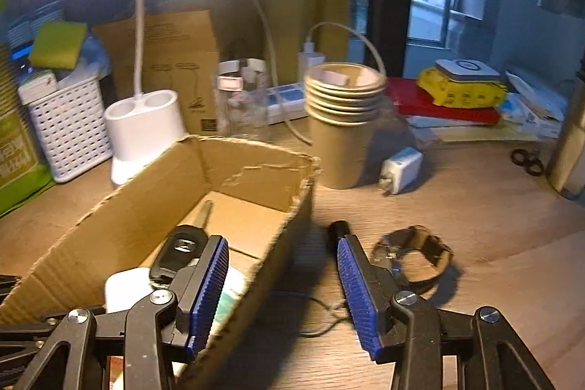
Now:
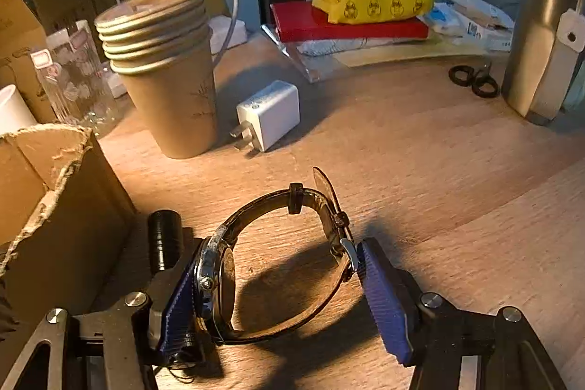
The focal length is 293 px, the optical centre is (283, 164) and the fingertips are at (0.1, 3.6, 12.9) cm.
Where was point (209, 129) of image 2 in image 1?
[360, 172]
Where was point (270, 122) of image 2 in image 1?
[405, 175]
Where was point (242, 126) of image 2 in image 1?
[386, 175]
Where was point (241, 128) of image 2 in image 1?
[387, 175]
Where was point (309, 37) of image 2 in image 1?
[418, 113]
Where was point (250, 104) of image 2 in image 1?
[395, 160]
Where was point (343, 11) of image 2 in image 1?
[445, 97]
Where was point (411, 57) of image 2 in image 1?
[486, 139]
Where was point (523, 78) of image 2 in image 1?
[562, 163]
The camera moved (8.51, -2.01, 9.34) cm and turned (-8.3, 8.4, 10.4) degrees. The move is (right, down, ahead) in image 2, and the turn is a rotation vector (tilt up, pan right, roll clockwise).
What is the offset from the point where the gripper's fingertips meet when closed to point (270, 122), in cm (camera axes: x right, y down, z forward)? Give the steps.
In image 1: (405, 175)
Lens distortion: too large to triangulate
Depth: about 19.6 cm
Right of the camera = (x - centre x) * depth / focal length = (270 - 283) * 19.6 / 293 = -0.9 cm
Down from the camera = (y - centre y) * depth / focal length = (122 - 164) * 19.6 / 293 = -2.8 cm
Offset = (right, down, depth) - fingertips = (-0.9, -2.8, 19.6) - (0.1, 3.6, 12.9) = (-1.0, -6.4, 6.7) cm
Would closing now pinch that exact spot? no
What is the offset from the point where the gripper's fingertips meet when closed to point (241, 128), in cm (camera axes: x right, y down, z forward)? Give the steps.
In image 1: (387, 175)
Lens distortion: too large to triangulate
Depth: about 19.1 cm
Right of the camera = (x - centre x) * depth / focal length = (241 - 283) * 19.1 / 293 = -2.7 cm
Down from the camera = (y - centre y) * depth / focal length = (128 - 164) * 19.1 / 293 = -2.3 cm
Offset = (right, down, depth) - fingertips = (-2.7, -2.3, 19.1) - (0.1, 3.6, 12.9) = (-2.8, -5.9, 6.2) cm
Would closing now pinch that exact spot? no
